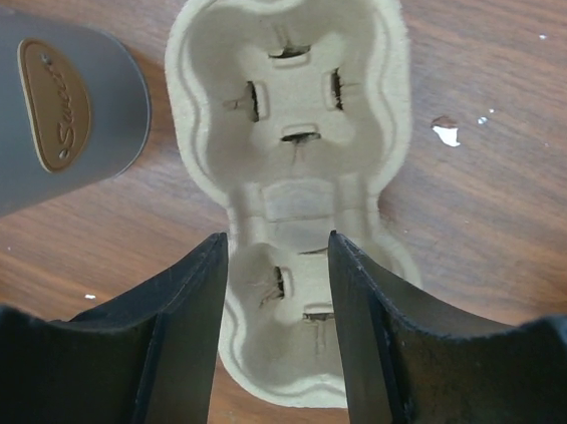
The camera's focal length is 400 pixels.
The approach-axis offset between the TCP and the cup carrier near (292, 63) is 0.10 m.
